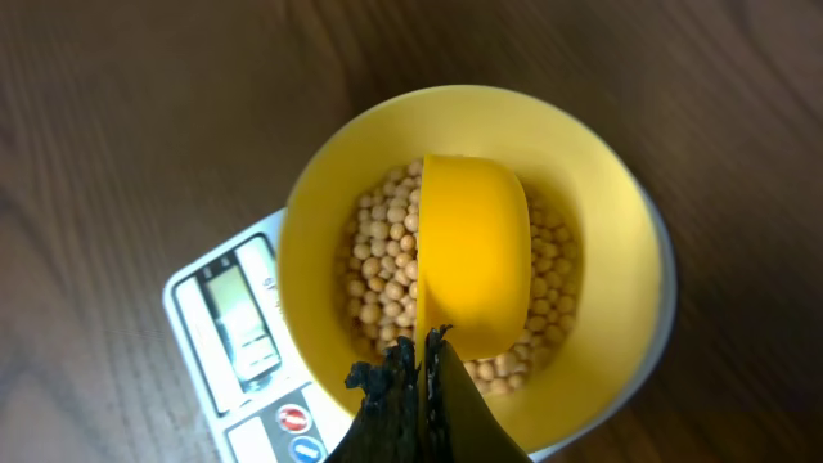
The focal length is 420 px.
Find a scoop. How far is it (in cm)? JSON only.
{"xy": [473, 257], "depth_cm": 10.6}
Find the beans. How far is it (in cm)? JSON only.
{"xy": [377, 268], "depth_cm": 16.4}
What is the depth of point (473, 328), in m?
0.106
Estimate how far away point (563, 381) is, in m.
0.137
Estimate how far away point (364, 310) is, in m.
0.160
